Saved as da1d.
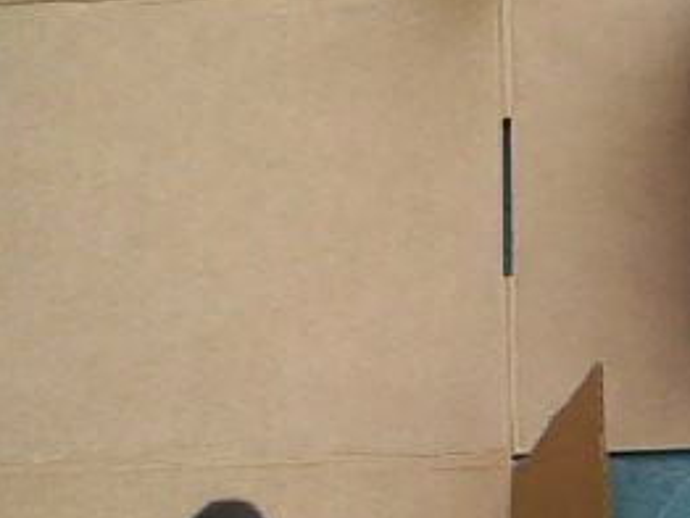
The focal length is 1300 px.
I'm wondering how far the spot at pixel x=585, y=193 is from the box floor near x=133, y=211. 161 mm
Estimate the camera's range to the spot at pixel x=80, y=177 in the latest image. 485 mm
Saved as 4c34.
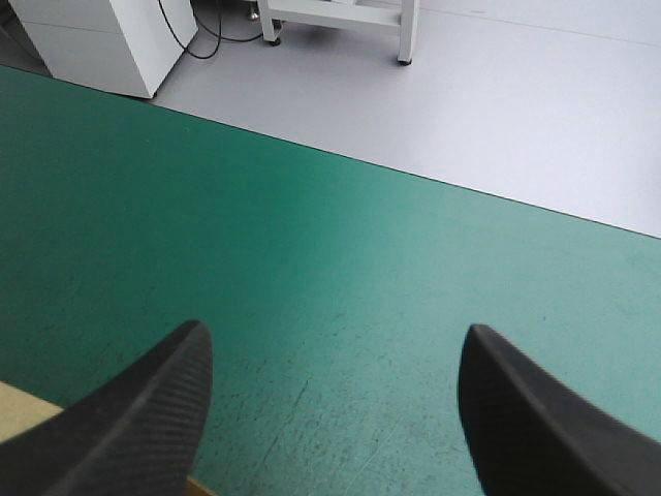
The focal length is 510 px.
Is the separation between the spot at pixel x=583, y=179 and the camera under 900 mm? no
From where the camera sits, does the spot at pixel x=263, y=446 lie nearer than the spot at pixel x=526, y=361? no
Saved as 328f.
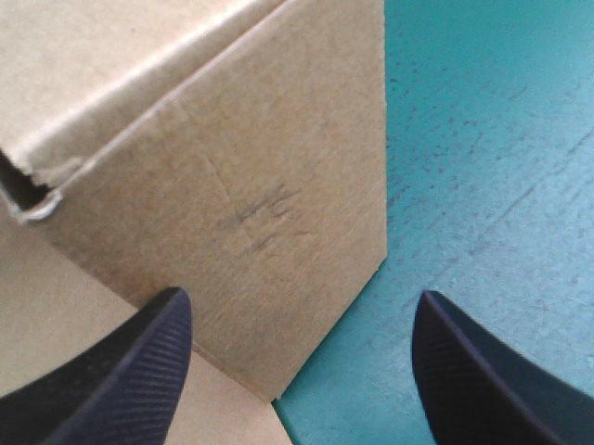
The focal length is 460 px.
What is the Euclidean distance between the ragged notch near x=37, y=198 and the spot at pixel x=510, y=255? 231 mm
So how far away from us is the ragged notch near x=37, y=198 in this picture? 81 mm
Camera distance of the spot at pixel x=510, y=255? 246 mm
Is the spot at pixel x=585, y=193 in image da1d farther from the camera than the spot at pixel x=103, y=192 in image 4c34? no
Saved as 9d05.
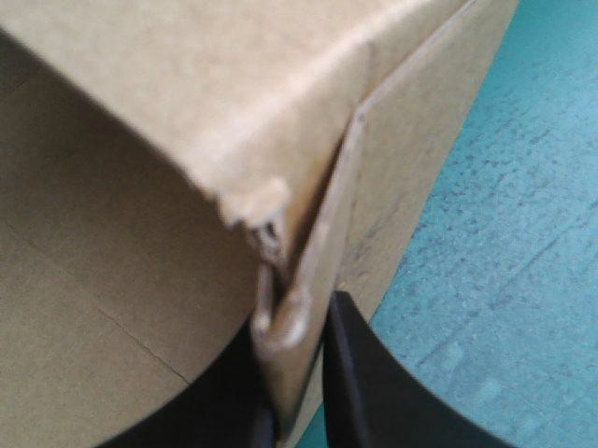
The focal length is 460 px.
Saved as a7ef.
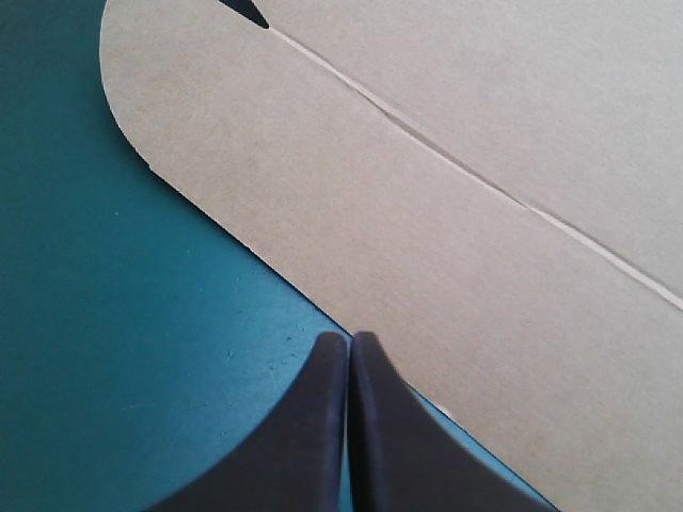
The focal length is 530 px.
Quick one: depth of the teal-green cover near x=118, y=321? 250 mm
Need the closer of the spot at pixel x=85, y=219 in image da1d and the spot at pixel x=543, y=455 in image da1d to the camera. the spot at pixel x=543, y=455 in image da1d
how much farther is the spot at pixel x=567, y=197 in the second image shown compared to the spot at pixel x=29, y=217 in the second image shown 707 mm
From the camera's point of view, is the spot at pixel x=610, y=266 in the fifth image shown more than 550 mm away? no
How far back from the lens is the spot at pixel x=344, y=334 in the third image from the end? 249 mm
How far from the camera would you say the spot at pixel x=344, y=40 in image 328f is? 118 mm
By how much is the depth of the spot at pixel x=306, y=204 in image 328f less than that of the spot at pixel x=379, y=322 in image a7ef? 98 mm
